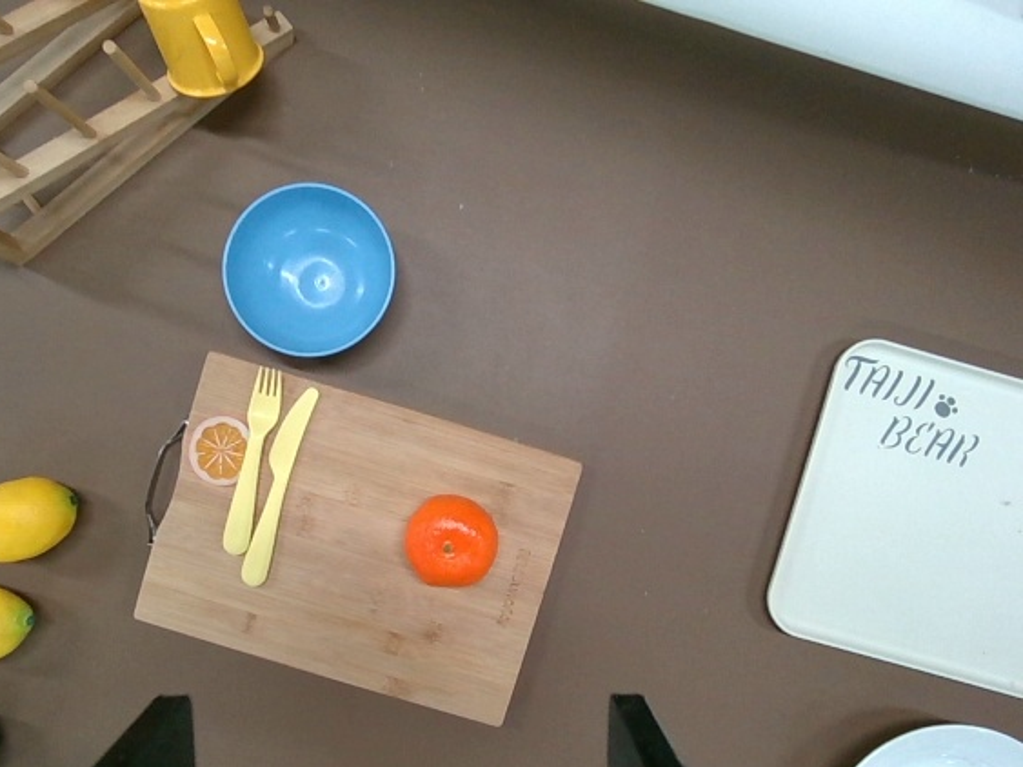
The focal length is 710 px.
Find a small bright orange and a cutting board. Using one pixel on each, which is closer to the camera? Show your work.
Small bright orange: pixel (451, 535), depth ≈ 53.8 cm
Cutting board: pixel (342, 609), depth ≈ 59.6 cm
Comparison: 53.8 < 59.6
Closer to the camera: small bright orange
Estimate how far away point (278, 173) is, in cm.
59.8
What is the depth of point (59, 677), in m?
0.61
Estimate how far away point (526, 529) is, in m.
0.59
